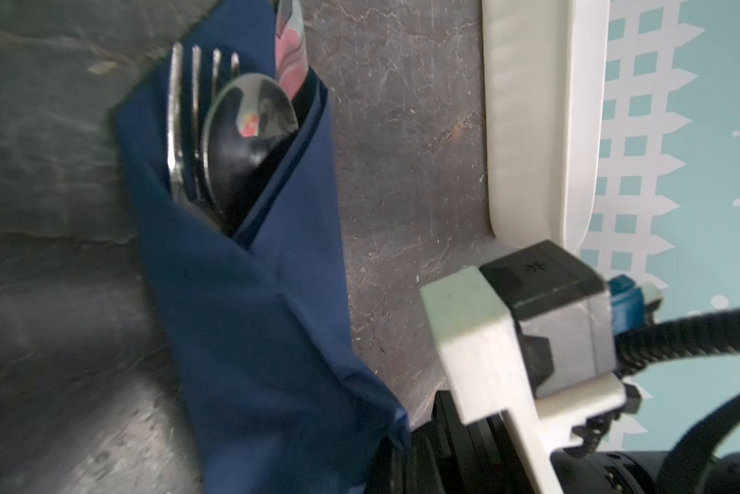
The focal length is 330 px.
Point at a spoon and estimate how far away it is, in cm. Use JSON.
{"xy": [250, 119], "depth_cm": 10.0}
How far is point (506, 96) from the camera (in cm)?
24.4
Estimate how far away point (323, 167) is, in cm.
13.5
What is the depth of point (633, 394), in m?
0.11
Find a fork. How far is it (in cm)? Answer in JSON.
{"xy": [197, 206], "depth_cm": 9.8}
